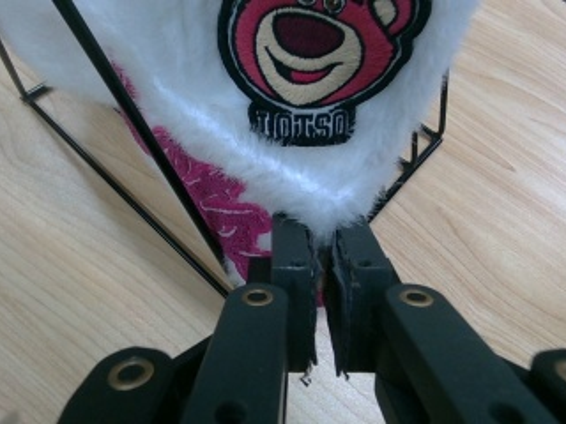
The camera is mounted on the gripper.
The point at <322, 191> is at a depth of 3.8 inches.
The point at <524, 274> is at a depth of 8.2 inches.
The point at <32, 248> is at a depth of 7.3 inches.
The point at <319, 373> is at a depth of 6.9 inches.
The point at <27, 281> is at a depth of 7.1 inches.
